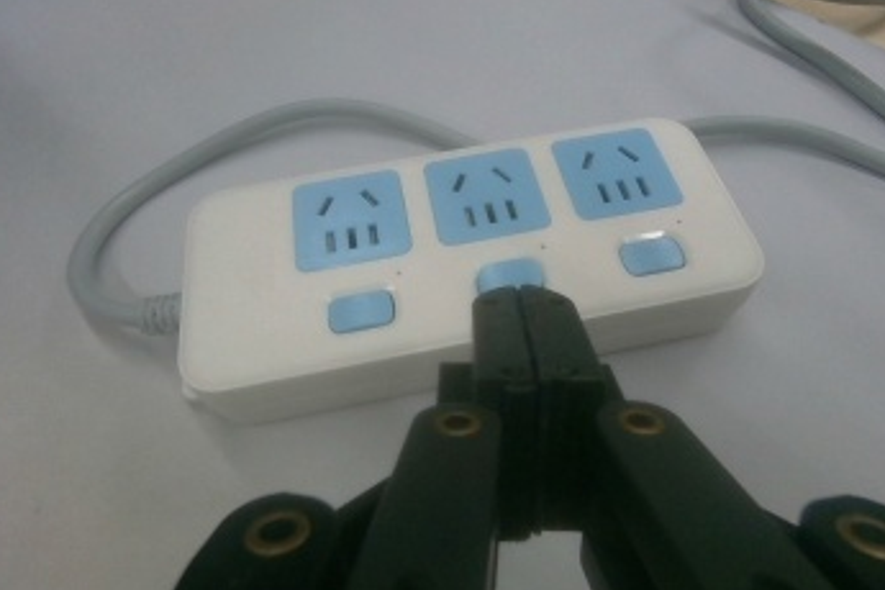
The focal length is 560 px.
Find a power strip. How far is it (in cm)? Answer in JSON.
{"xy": [342, 262], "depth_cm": 15.9}
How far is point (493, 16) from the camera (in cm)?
26.2
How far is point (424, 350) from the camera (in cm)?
14.6
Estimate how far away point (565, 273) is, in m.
0.156
